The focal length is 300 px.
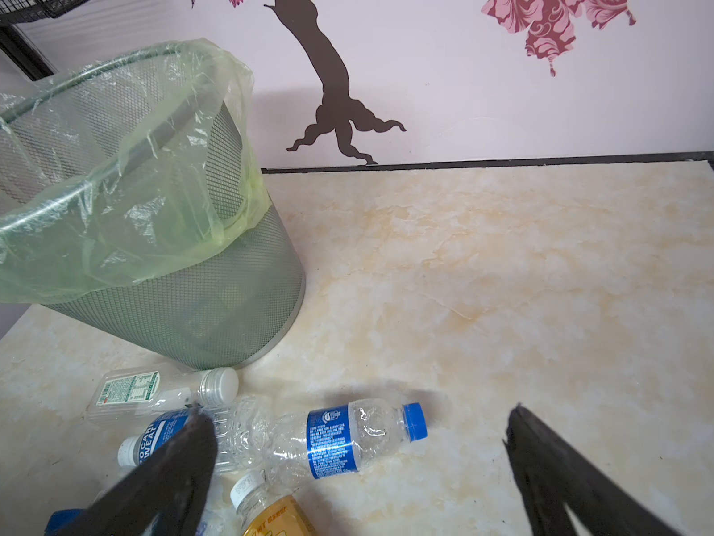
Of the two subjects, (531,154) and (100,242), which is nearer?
(100,242)

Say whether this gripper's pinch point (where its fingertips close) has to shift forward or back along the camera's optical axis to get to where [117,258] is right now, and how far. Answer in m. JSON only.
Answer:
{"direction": "forward", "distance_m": 0.103}

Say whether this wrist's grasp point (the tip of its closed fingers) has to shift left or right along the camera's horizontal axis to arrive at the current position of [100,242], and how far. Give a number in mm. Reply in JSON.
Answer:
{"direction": "left", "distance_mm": 159}

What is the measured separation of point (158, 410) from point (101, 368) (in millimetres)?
191

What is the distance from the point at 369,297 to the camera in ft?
1.377

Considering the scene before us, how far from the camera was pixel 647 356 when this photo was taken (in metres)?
0.308

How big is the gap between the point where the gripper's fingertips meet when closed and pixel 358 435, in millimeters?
214

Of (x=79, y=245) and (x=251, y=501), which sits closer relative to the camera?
(x=79, y=245)

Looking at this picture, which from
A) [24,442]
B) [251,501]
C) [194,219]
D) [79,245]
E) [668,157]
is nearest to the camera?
[79,245]

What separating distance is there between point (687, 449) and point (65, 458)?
673 mm

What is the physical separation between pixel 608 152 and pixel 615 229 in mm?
175

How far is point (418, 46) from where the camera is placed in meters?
0.440

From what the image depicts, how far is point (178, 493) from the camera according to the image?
8.3 centimetres

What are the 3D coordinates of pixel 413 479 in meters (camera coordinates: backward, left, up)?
(-0.300, -0.055, -0.191)

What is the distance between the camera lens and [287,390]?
376mm

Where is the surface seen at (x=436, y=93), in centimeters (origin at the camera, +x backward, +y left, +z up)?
(-48.3, -13.1, 27.0)

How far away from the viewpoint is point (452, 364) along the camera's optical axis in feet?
1.140

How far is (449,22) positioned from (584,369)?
0.446 metres

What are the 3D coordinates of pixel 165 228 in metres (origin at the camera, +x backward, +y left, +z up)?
(-0.207, 0.131, 0.025)

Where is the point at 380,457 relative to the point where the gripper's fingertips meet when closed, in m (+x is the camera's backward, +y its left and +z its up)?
(-0.220, -0.024, -0.134)

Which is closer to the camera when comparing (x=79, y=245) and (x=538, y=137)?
(x=79, y=245)

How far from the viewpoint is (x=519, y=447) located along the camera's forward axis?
0.091m

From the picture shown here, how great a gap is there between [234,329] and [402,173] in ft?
1.222

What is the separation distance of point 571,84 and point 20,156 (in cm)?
68.9

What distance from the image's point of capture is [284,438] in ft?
0.962

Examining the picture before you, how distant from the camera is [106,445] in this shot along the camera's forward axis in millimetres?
392

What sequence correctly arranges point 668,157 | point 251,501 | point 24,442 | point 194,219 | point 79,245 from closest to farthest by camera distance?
point 79,245, point 194,219, point 251,501, point 24,442, point 668,157
